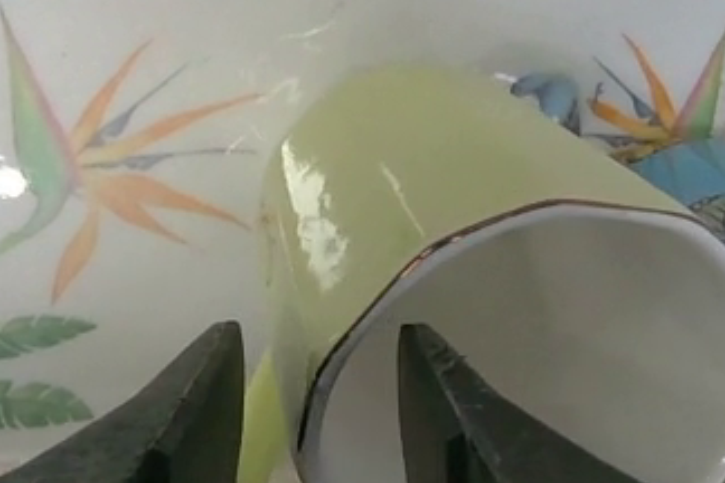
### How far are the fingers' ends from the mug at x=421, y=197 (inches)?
Approximately 1.2 in.

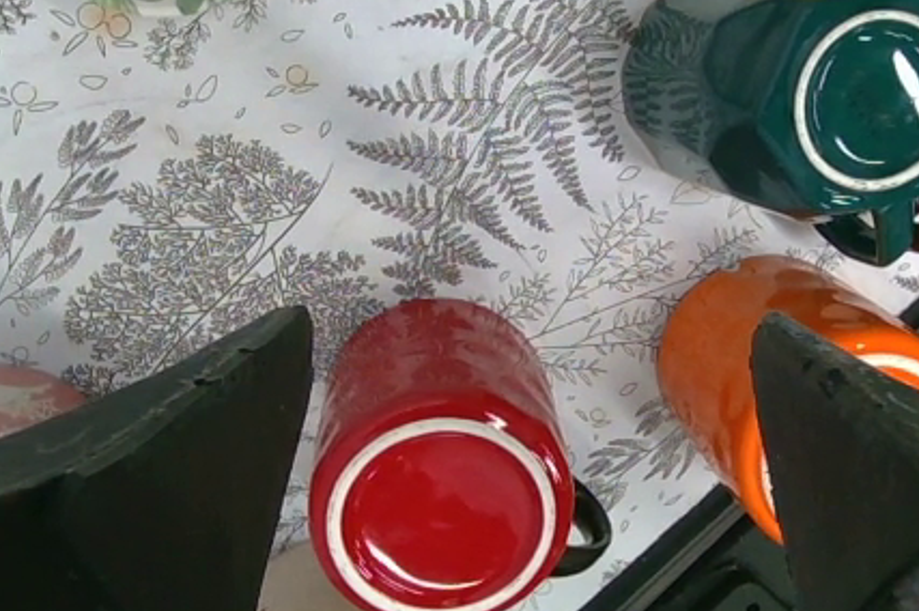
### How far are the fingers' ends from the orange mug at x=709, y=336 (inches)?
Approximately 6.8 in.

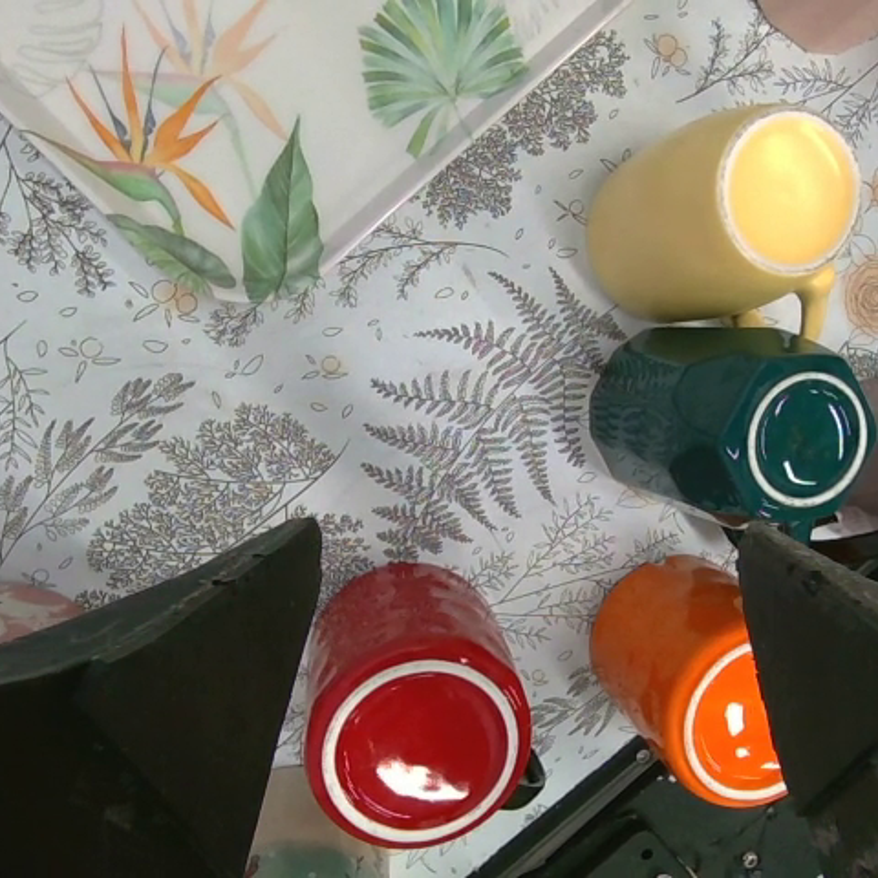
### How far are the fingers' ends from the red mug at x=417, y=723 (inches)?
Approximately 5.3 in.

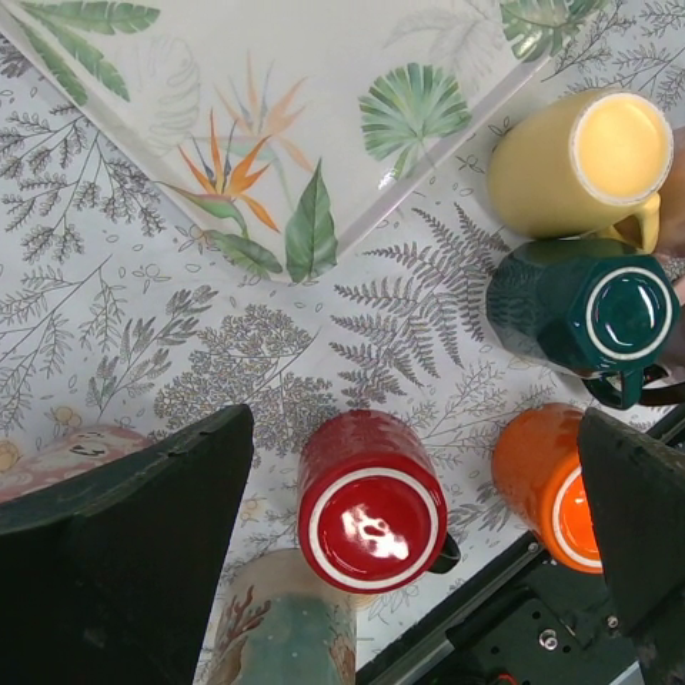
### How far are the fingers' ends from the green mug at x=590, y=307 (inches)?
Approximately 6.1 in.

